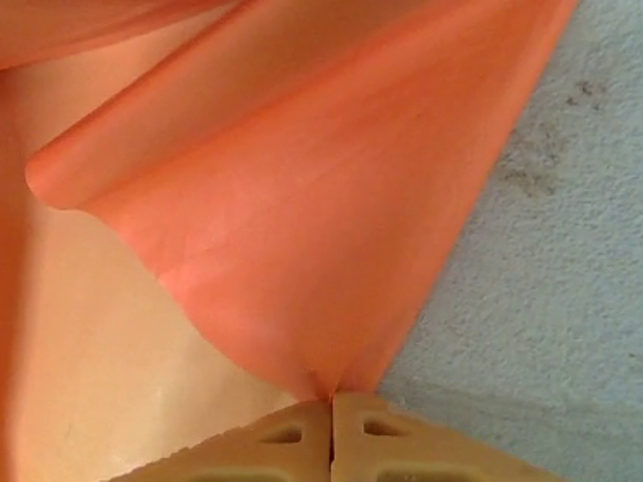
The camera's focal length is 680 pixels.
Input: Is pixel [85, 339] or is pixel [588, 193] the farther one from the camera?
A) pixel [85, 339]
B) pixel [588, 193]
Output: A
